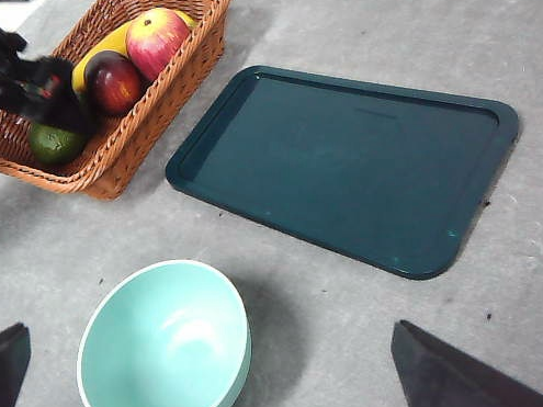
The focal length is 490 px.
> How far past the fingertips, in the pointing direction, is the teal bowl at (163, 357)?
0.202 m more.
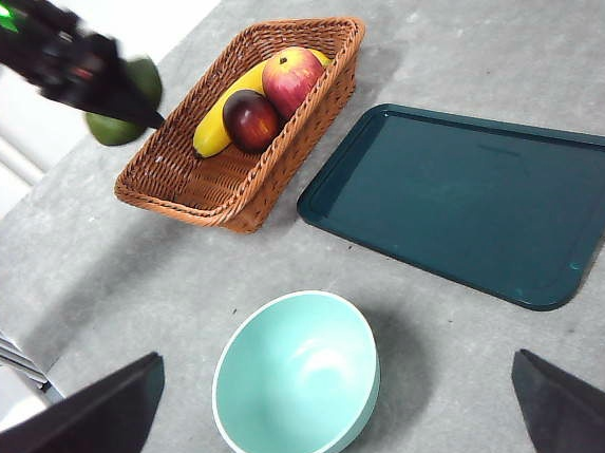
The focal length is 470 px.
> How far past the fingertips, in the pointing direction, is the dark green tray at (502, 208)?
0.272 m more.
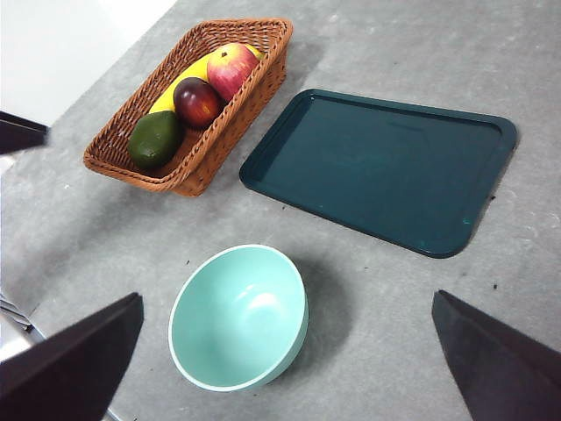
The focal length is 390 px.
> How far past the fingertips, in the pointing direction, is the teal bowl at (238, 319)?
0.203 m more.
